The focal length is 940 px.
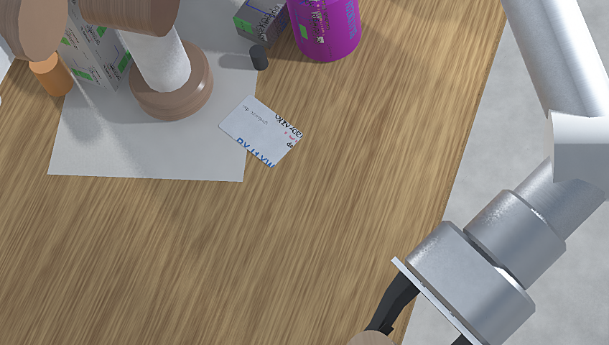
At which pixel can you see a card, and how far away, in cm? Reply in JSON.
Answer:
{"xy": [261, 131], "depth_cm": 106.7}

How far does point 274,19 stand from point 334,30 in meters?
0.088

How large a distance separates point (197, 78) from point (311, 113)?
5.32 inches

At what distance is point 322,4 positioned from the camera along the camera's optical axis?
99.1 centimetres

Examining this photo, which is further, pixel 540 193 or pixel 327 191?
pixel 327 191

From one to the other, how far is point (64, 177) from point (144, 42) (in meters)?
0.205

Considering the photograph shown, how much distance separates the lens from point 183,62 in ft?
3.428

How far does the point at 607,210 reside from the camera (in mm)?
1906

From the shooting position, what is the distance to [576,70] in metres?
0.730

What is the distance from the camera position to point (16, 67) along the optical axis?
1149mm

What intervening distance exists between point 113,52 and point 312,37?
0.759ft

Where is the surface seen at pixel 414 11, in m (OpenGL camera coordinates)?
(0.131, 0.191, -1.112)

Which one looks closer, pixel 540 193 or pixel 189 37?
pixel 540 193

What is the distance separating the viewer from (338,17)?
1.018 m

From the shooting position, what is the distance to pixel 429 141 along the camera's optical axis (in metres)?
1.037

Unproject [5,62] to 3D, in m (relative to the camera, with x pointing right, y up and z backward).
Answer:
(-0.225, 0.082, -0.705)

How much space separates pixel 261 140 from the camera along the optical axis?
1.062 metres

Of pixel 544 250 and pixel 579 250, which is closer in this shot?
pixel 544 250
